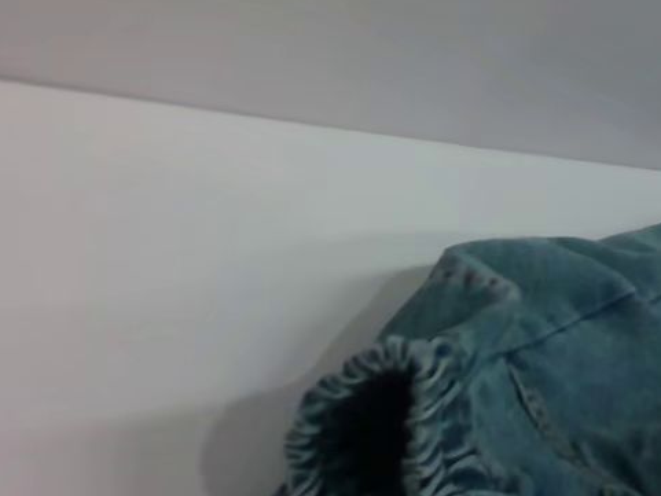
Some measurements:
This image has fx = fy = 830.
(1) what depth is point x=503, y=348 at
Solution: About 32.8 cm
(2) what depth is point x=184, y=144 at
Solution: About 35.9 cm
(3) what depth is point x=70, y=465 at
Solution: About 23.9 cm
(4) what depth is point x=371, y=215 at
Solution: About 38.4 cm
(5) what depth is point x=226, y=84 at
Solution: About 36.9 cm
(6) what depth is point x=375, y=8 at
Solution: About 36.2 cm
